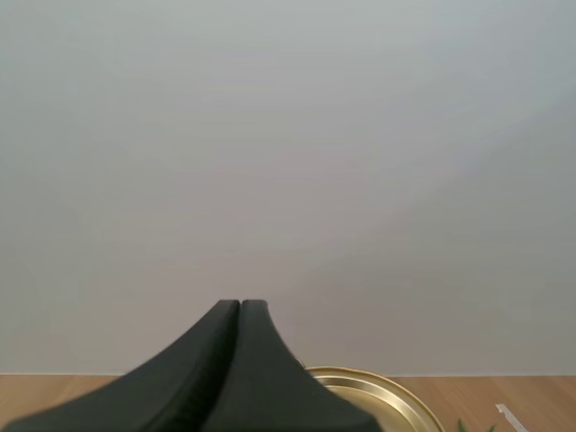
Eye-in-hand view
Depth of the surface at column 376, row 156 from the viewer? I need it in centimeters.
47.1 centimeters
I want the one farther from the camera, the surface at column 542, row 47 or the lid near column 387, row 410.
The surface at column 542, row 47
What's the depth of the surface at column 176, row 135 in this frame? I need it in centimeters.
45.2 centimeters
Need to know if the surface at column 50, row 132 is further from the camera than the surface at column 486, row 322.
No
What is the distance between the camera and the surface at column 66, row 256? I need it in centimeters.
47.6 centimeters
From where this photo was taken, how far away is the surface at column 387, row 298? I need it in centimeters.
51.3 centimeters
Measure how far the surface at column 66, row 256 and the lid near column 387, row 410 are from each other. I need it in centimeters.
39.3 centimeters
